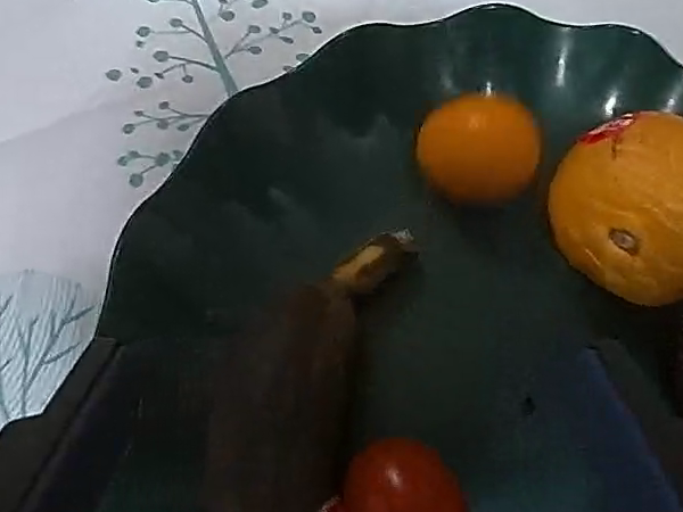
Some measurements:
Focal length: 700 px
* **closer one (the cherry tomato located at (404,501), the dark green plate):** The cherry tomato.
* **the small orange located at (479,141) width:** 3.7 cm.
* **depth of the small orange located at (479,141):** 19.5 cm.
